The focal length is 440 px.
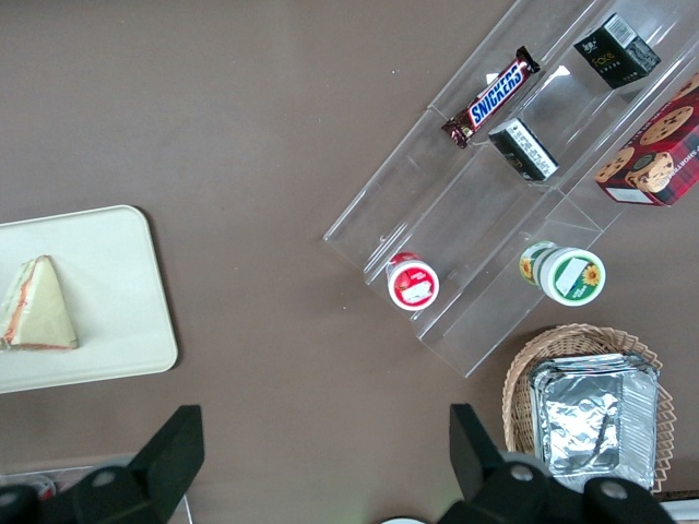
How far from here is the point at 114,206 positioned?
24.10 inches

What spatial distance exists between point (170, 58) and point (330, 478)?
0.655 metres

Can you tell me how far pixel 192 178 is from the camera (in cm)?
60.6

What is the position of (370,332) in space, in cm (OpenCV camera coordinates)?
(2.1, 10.9, 64.1)

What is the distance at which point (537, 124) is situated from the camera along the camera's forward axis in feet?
1.899

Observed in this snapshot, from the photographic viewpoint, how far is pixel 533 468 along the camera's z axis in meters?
0.101

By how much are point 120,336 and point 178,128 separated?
1.046 feet

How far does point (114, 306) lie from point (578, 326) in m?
0.660

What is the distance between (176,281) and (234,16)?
1.209 feet

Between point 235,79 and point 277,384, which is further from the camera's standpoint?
point 277,384

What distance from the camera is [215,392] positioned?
663mm

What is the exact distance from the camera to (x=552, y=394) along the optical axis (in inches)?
23.28

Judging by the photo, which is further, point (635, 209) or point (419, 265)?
point (635, 209)

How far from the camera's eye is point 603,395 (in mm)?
586

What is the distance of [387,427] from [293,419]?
0.476ft

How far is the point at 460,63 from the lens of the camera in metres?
0.571

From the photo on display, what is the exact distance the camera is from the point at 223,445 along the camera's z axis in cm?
67.8

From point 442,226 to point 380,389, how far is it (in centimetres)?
26.2

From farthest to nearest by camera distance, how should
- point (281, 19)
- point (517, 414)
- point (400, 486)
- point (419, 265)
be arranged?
point (400, 486) > point (517, 414) > point (281, 19) > point (419, 265)

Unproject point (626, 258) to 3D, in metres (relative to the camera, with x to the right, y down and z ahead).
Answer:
(0.382, -0.001, 0.617)

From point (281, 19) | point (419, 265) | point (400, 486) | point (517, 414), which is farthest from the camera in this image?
point (400, 486)

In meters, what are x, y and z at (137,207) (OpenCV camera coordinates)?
(-0.309, -0.072, 0.614)
